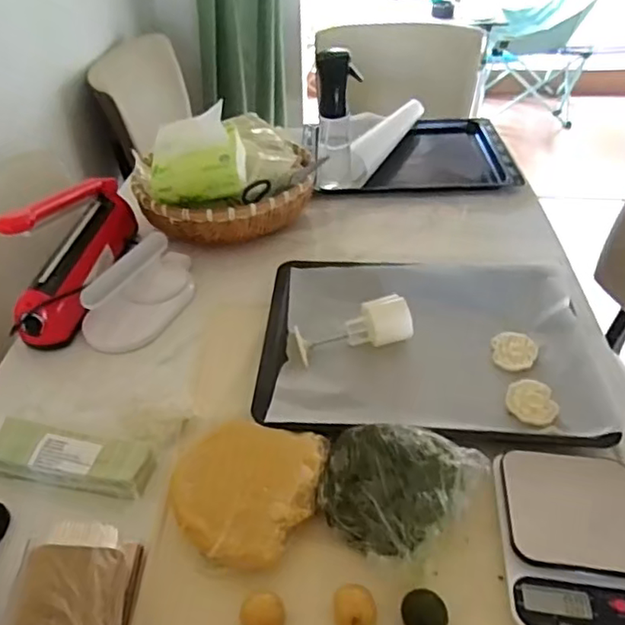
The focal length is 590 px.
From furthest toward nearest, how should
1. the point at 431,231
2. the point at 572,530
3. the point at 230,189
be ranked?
the point at 431,231, the point at 230,189, the point at 572,530

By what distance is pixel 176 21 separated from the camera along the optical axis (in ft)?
6.842

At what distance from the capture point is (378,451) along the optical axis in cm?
56.5

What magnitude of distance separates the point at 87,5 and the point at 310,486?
1463 millimetres

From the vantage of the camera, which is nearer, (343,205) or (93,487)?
(93,487)

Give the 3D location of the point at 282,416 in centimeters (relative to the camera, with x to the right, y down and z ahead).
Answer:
(-3.4, 11.6, 66.3)

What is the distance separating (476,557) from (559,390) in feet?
0.791

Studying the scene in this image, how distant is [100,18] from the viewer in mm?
1579

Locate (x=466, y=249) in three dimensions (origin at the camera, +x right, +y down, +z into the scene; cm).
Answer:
(24.6, -10.1, 97.3)

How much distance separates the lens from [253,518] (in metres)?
0.557

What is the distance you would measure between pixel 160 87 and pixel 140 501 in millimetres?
1297

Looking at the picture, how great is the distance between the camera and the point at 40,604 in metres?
0.439

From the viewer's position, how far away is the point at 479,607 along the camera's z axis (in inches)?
20.54

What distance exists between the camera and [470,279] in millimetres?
840

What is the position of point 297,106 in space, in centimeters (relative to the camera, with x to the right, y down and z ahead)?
(-5.3, -69.1, 200.1)

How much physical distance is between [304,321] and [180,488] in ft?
0.975

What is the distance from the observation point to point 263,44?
1826 mm

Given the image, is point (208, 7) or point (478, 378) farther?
point (208, 7)

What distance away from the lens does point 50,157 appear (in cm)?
129.2

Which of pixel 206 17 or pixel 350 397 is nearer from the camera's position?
pixel 350 397

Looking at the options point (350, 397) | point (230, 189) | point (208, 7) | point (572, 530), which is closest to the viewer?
point (572, 530)

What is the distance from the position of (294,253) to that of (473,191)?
346 millimetres

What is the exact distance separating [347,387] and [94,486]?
305 millimetres
